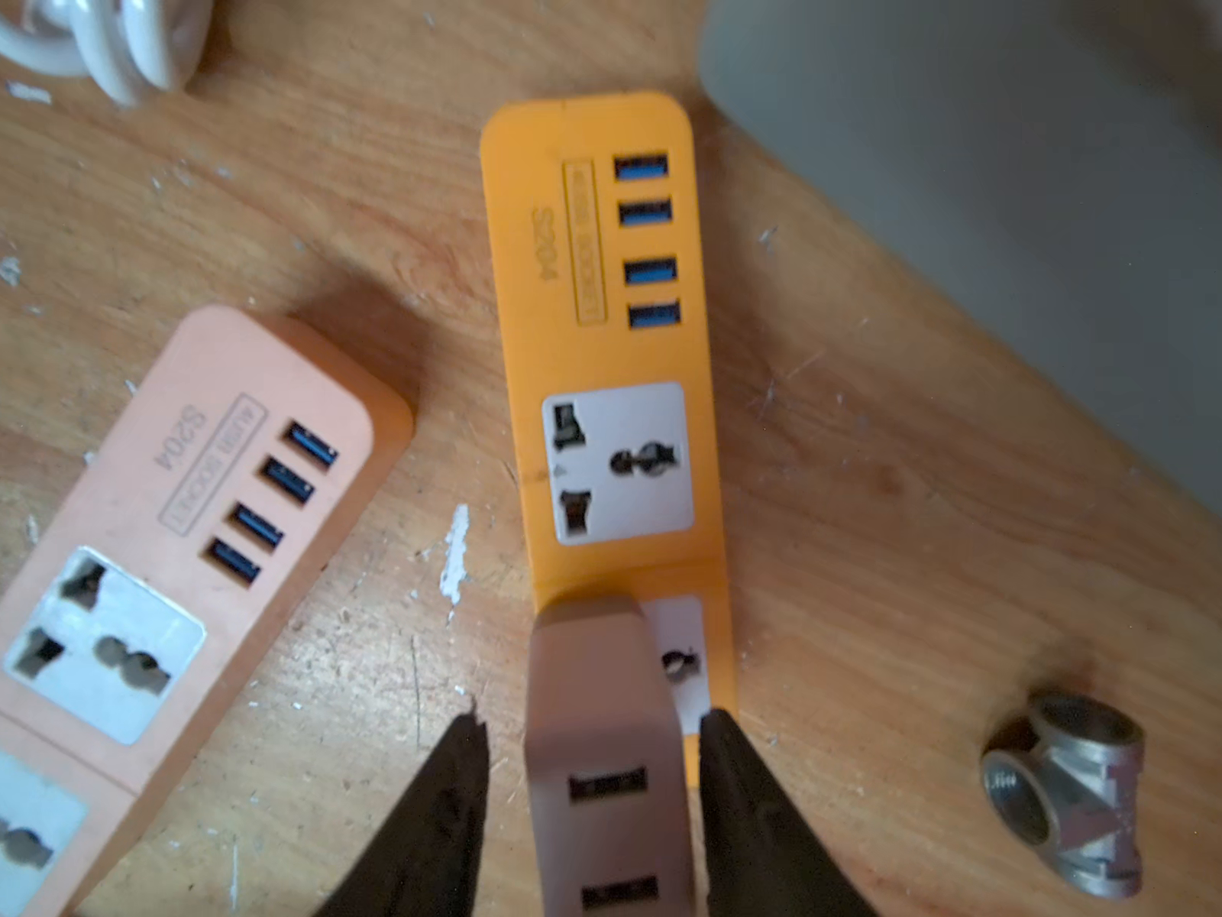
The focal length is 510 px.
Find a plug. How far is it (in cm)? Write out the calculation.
Location: (603, 733)
Endpoints: (526, 765), (682, 752)
Size in pixels = sqrt((682 - 526)^2 + (765 - 752)^2) = 157 px
True size: about 2.5 cm
Distance from the camera = focal length * true size / size in pixels = 510 * 2.5 / 157 = 8.1 cm
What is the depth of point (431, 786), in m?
0.08
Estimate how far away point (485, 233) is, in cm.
14.4
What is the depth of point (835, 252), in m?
0.15
